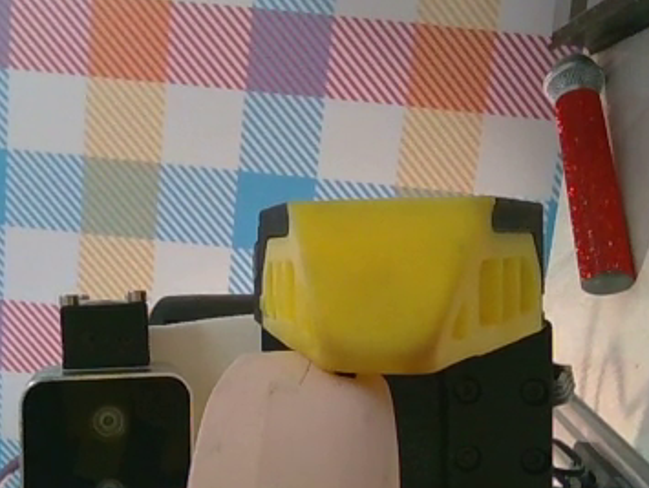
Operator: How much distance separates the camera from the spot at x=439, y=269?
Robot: 3.9 inches
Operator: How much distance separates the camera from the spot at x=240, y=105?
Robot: 31.1 inches
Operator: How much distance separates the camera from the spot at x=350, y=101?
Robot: 31.2 inches
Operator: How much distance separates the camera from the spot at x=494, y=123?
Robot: 31.6 inches
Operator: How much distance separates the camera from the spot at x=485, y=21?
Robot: 31.0 inches
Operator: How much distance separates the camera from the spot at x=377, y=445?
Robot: 3.6 inches
